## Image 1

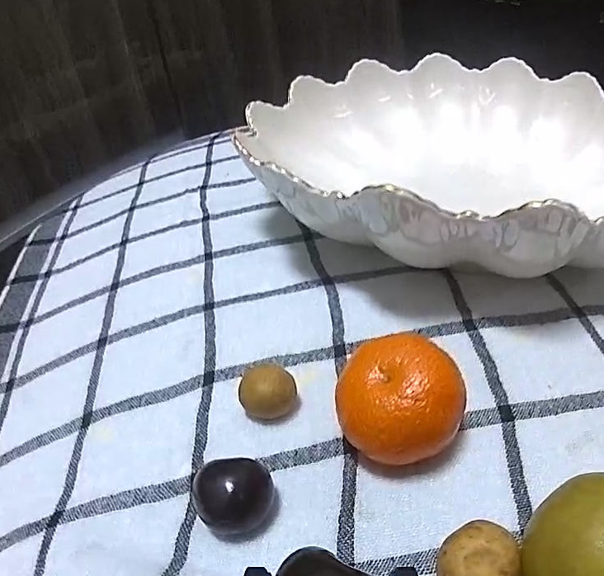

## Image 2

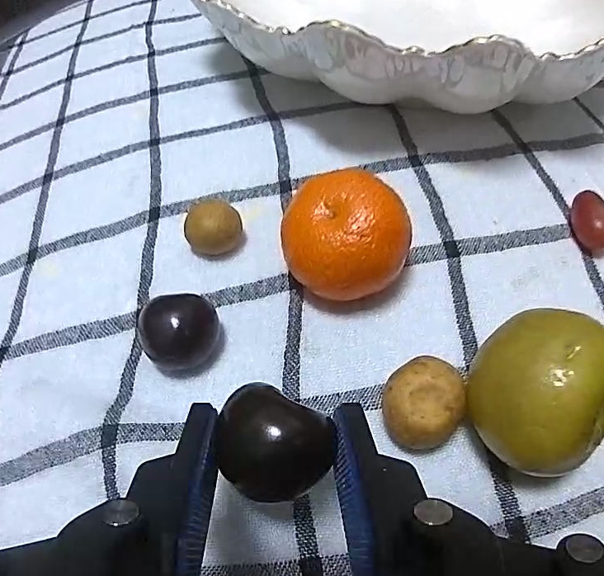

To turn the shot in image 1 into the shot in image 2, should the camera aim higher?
no
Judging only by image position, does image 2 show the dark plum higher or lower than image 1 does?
higher
